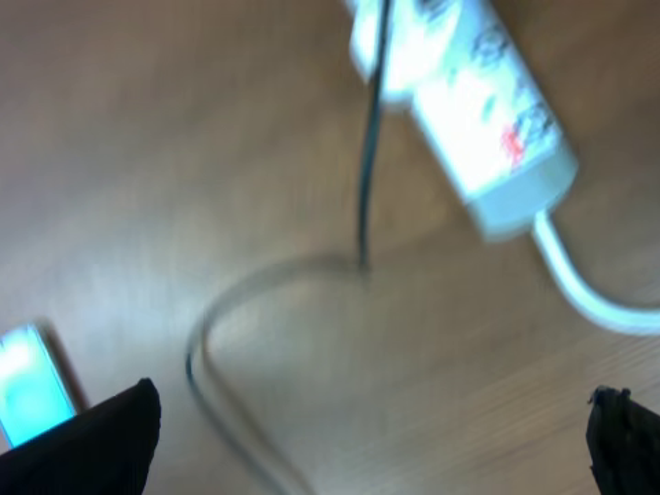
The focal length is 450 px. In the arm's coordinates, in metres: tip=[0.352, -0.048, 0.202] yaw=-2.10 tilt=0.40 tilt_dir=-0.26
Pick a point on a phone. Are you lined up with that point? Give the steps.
Phone: at (24, 382)
Going straight down, the gripper lands at: (412, 283)
Error right in the image ≈ -0.302 m
Error up in the image ≈ -0.083 m
Image right, in the arm's axes = (cos(yaw), sin(yaw)) = (cos(-2.10), sin(-2.10)) = (-0.505, -0.863)
Image up, in the arm's axes = (-sin(yaw), cos(yaw)) = (0.863, -0.505)
Move = error right × image right + error up × image up = -0.302 × (-0.505, -0.863) + (-0.083) × (0.863, -0.505) = (0.081, 0.303) m
Goal = tip + move = (0.352, -0.048) + (0.081, 0.303) = (0.433, 0.255) m
Length of the move = √(0.081² + 0.303²) = 0.314 m
Lined up (within 0.02 m)? 0.314 ≥ 0.02, so no
